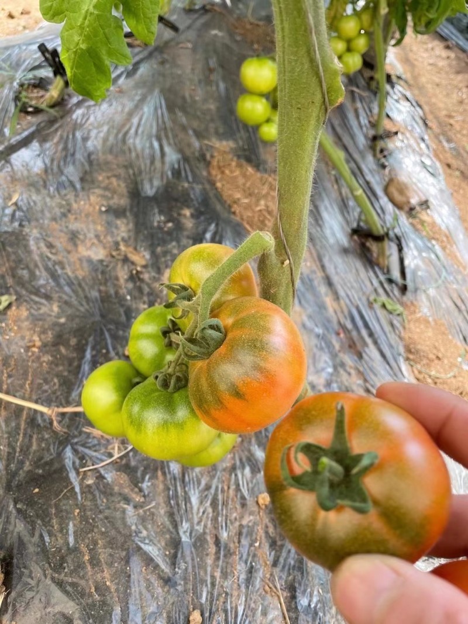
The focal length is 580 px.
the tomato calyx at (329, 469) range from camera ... 0.208 metres.
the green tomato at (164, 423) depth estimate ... 0.312 metres.
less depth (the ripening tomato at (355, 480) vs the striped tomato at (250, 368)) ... The ripening tomato.
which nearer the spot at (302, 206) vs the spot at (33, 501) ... The spot at (302, 206).
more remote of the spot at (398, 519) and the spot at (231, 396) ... The spot at (231, 396).
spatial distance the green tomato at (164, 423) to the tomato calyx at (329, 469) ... 0.127 metres.
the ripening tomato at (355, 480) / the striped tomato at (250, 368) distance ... 0.063 metres.
